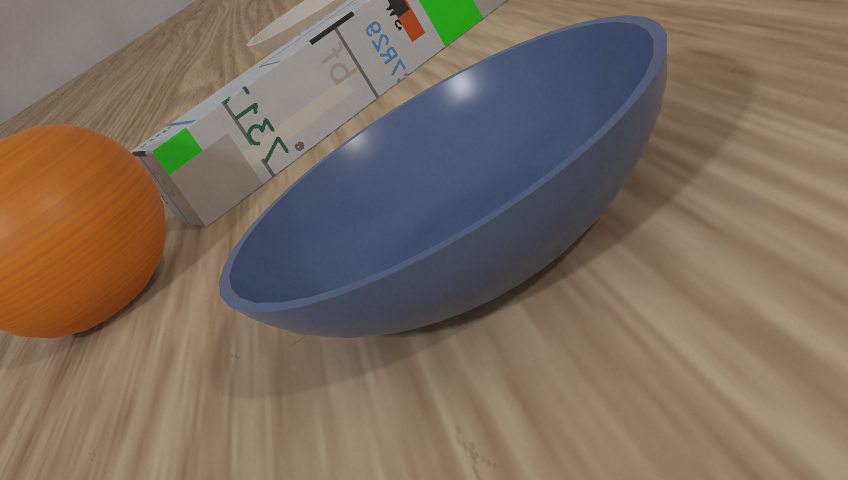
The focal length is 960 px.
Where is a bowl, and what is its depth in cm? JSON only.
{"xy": [456, 184], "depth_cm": 26.8}
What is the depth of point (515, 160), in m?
0.261
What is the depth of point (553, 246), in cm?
18.7
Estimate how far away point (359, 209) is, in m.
0.269
